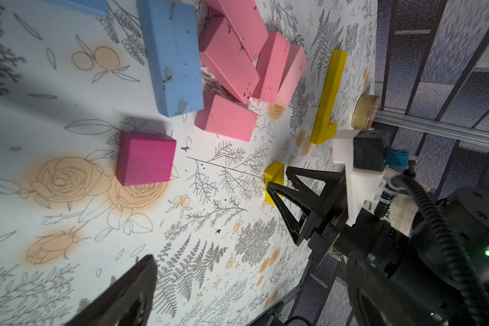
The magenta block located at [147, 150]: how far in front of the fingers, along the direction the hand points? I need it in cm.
4.7cm.
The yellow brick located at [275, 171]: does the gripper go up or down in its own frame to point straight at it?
Go down.
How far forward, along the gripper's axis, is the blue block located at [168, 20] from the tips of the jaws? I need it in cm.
About 6.5cm along the axis.
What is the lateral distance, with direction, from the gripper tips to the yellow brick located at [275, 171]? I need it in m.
For the yellow brick located at [275, 171]: 0.039m right.
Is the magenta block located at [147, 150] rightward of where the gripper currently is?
no
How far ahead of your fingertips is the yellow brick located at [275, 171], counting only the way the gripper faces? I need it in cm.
Estimated 17.2cm.
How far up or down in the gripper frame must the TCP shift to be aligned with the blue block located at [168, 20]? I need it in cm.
It's 10.1cm up in the gripper's frame.
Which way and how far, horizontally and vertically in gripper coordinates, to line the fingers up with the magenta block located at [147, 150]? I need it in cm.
The gripper should go 6.4cm left and 3.4cm up.
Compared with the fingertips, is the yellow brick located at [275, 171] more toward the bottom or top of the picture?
The yellow brick located at [275, 171] is nearer the top of the picture than the fingertips.
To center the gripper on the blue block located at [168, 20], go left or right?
Left, judging by the image.
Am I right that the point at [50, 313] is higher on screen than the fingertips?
No.
